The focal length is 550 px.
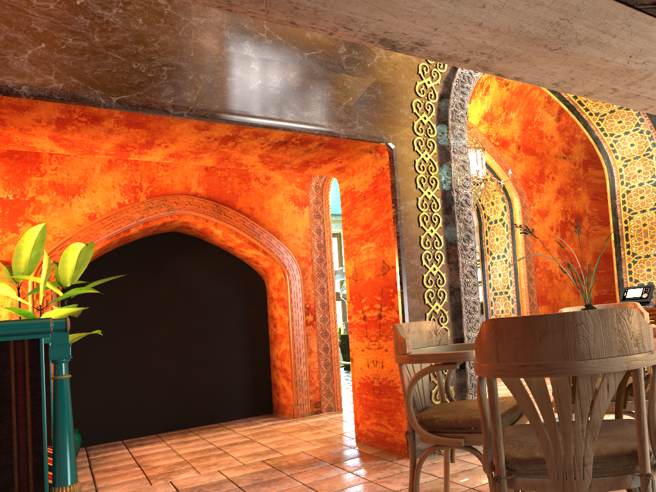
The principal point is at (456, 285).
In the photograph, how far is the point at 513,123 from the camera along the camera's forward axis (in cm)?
994

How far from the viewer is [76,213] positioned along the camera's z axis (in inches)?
237

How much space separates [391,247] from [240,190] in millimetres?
3330

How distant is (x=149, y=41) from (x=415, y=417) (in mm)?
3126

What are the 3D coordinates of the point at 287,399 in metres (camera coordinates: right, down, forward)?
(-2.29, 1.54, 7.36)

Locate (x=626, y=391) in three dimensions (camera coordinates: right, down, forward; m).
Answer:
(0.89, 0.56, 2.86)

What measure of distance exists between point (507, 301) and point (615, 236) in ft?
8.74

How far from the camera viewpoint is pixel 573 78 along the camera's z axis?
10.1 feet

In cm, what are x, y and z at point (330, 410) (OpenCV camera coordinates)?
(-175, 173, 752)

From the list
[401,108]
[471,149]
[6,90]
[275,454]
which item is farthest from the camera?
[471,149]

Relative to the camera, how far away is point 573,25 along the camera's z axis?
8.49ft

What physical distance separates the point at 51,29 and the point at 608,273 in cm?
984

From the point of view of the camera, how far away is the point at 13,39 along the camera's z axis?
10.7ft

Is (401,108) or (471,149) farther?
(471,149)

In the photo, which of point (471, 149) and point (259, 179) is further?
point (471, 149)

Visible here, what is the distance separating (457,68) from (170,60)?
2.53 metres

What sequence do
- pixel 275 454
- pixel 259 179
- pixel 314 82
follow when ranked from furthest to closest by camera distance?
pixel 259 179 → pixel 275 454 → pixel 314 82

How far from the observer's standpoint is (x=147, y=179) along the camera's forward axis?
6.46 m

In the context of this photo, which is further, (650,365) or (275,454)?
(275,454)

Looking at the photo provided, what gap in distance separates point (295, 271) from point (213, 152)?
2.97m

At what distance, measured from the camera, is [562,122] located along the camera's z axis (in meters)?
10.6

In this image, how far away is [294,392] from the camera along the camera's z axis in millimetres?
7248

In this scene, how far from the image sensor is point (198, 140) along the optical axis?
424cm
